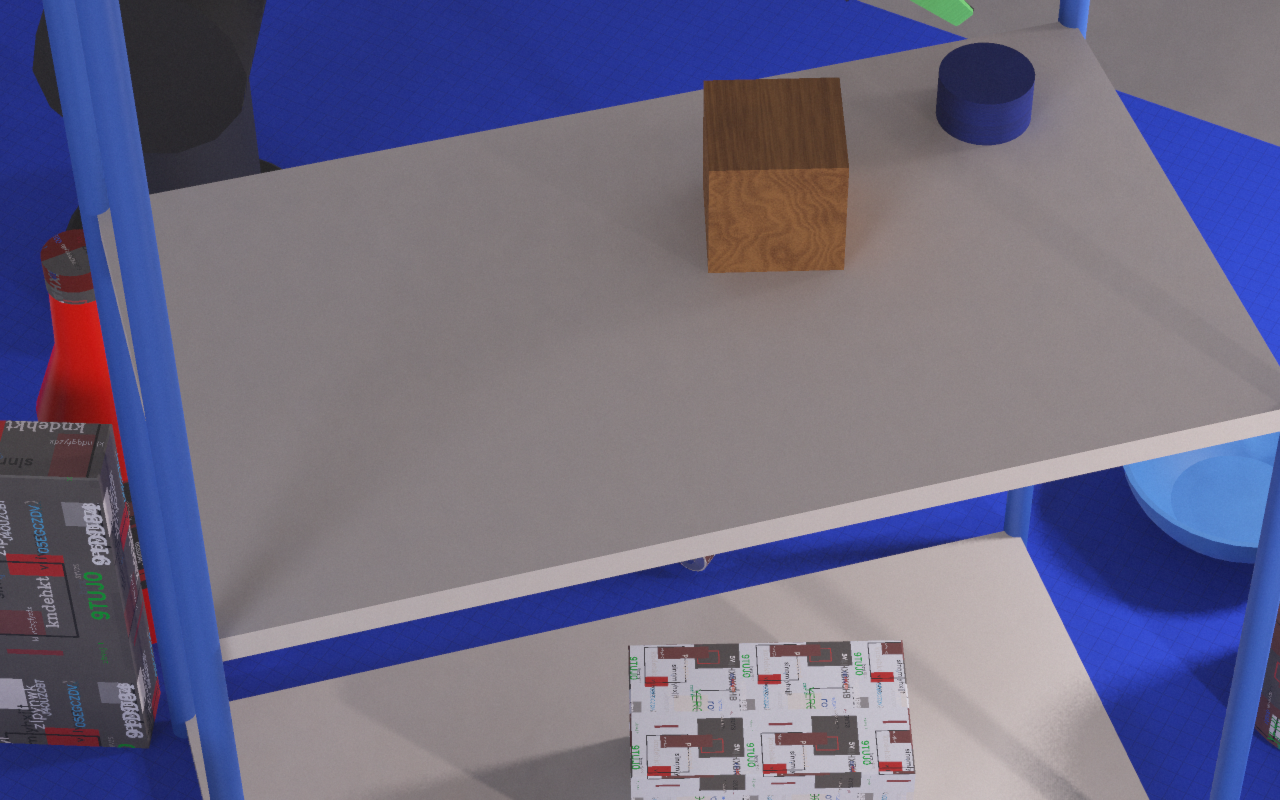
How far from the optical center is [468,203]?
50.43 inches

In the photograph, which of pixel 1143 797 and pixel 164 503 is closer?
pixel 164 503

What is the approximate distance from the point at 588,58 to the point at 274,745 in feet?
1.73

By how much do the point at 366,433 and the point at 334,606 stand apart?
8.4cm

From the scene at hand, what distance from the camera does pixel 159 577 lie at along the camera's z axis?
1.43m

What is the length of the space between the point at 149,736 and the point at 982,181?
49.2 cm

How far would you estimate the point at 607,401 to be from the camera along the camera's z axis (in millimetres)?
1204

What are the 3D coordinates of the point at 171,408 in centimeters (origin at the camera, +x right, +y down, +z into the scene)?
(-15.0, 0.3, 103.3)

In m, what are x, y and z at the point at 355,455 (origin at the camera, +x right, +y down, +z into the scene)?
(-0.104, 0.020, 1.185)

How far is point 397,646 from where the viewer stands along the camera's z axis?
5.094 feet

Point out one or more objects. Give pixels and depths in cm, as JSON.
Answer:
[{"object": "block", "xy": [774, 175], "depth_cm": 121.6}]

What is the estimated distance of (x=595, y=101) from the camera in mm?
1832

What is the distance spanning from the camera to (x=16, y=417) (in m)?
1.66

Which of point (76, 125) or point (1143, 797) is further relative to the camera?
point (1143, 797)

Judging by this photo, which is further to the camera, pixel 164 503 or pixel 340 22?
pixel 340 22

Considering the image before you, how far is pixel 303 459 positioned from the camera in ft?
3.88

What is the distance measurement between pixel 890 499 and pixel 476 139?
0.823 feet

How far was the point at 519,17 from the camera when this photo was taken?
188.5 cm
